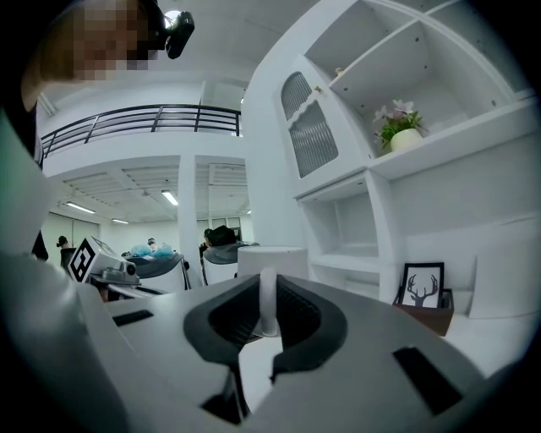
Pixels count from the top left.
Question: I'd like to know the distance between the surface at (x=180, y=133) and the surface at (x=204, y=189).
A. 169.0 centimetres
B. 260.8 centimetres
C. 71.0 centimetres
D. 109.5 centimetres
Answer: A.

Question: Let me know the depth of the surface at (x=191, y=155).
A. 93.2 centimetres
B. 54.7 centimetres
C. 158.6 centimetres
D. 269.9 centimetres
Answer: C.

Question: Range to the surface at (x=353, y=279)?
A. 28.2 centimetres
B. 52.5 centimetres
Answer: B.

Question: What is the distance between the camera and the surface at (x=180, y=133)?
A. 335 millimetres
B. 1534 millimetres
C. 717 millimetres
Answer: B.

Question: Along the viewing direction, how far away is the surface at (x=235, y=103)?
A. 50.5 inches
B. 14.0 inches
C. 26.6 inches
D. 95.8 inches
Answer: D.

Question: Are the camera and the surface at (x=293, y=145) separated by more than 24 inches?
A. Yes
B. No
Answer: B.

